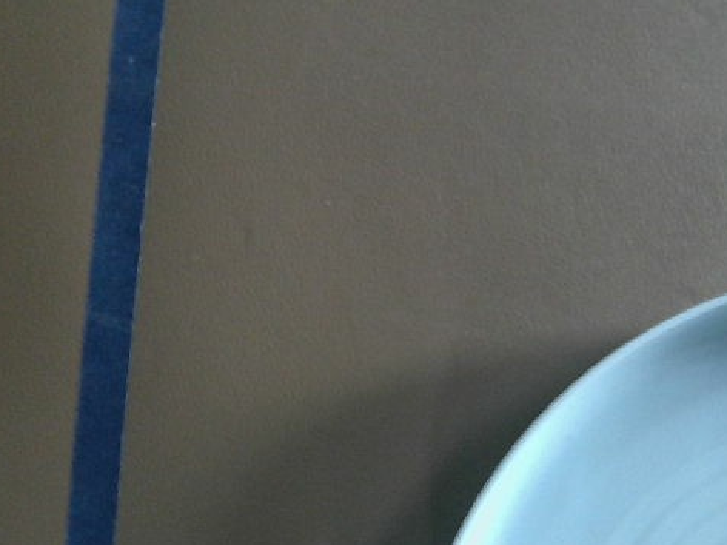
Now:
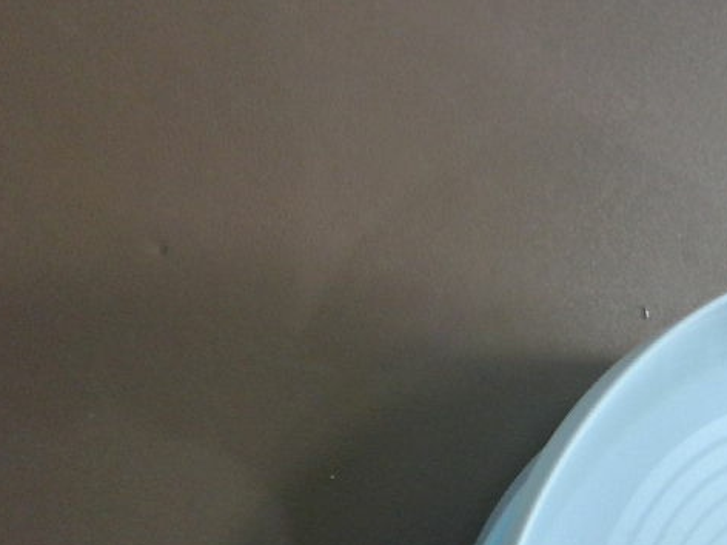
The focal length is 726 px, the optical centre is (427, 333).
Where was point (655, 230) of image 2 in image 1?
out of view
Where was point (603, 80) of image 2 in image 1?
out of view
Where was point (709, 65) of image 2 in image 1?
out of view
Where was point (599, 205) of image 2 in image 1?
out of view
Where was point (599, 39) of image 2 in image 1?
out of view
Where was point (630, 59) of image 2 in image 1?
out of view
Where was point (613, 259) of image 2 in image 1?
out of view
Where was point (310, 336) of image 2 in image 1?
out of view
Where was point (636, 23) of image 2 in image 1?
out of view
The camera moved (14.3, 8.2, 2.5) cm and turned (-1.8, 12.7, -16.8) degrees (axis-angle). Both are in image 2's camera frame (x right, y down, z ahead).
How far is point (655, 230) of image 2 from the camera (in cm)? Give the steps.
Match in image 1: out of view, so can't triangulate
Estimated depth: about 21.6 cm
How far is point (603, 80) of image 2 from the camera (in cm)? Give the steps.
Match in image 1: out of view, so can't triangulate
Estimated depth: about 20.6 cm
